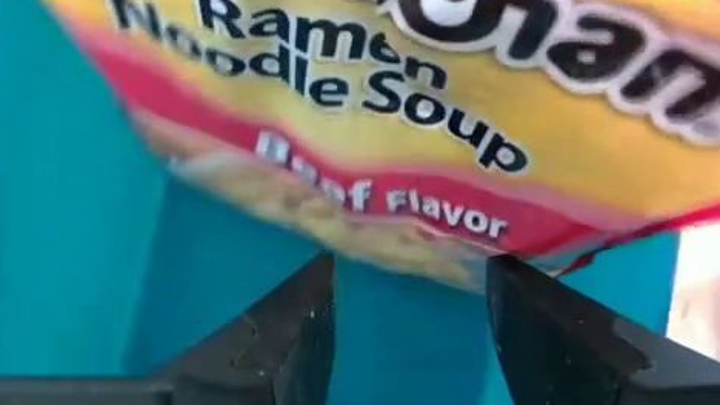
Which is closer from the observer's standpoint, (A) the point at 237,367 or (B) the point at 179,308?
(A) the point at 237,367

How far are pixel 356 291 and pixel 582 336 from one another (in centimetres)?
8.4

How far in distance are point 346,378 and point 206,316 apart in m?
0.04

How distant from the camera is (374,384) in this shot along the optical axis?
0.479 feet

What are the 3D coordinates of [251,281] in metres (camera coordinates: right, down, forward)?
(-0.032, 0.023, 0.148)

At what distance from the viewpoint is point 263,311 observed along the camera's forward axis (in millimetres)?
76

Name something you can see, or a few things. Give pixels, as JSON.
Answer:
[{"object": "teal bin", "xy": [66, 213]}, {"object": "beef packet", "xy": [390, 74]}]

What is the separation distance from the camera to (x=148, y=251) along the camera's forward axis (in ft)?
0.49

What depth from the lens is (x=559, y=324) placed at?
7.5 cm

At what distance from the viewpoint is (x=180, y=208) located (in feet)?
0.49

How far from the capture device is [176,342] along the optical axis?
5.83 inches

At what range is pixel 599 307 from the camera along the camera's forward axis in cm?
7.8

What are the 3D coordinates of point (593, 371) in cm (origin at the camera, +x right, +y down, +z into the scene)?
(3.1, 2.3, 6.7)

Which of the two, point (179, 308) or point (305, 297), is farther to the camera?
point (179, 308)

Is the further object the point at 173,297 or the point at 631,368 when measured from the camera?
the point at 173,297

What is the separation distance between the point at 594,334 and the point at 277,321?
0.04m

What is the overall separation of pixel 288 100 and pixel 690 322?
0.14 meters

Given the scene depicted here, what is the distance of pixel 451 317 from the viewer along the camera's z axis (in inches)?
5.78
